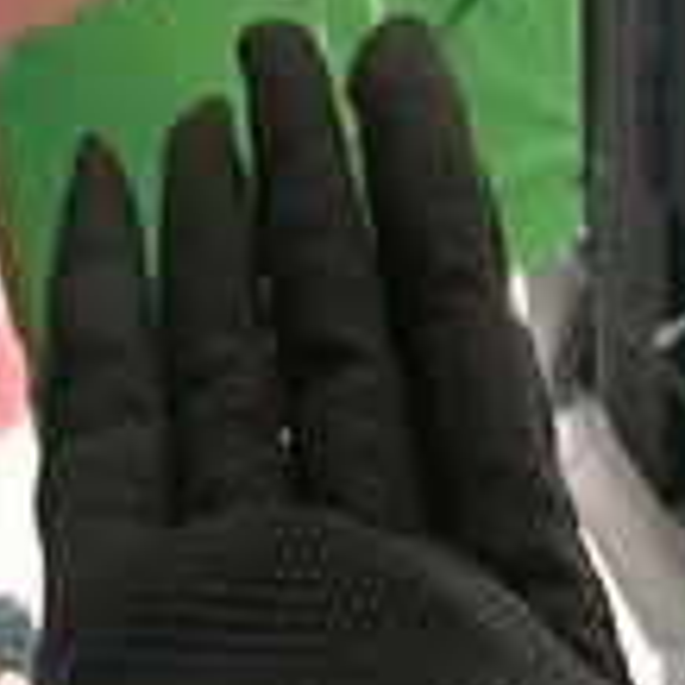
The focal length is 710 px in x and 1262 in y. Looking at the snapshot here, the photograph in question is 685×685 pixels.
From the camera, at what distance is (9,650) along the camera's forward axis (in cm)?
33.8

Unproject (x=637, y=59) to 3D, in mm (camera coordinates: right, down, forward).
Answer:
(1059, -577, 2604)

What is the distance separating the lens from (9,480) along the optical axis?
0.416 metres

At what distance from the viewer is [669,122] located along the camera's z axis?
253.2 cm

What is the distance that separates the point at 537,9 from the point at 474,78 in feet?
0.528

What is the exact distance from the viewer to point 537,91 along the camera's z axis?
163.3 centimetres

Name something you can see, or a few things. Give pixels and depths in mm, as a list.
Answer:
- small blue flower [3,631]: 336 mm

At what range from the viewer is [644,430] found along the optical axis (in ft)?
11.096

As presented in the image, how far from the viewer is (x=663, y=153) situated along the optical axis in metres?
2.586

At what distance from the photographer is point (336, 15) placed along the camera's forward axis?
4.823ft

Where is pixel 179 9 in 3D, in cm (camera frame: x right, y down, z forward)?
(-29.8, -34.1, 125.0)

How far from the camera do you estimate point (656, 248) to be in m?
2.821
